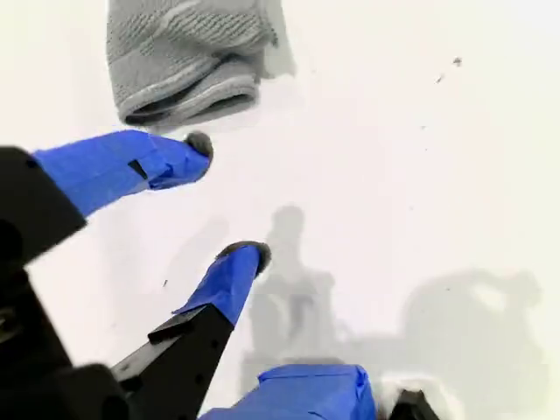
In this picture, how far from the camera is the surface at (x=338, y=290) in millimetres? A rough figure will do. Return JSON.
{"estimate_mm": 205}

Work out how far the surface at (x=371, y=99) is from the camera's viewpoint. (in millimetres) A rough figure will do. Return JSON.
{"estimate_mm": 191}

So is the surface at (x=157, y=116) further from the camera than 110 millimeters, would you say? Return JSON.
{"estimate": true}

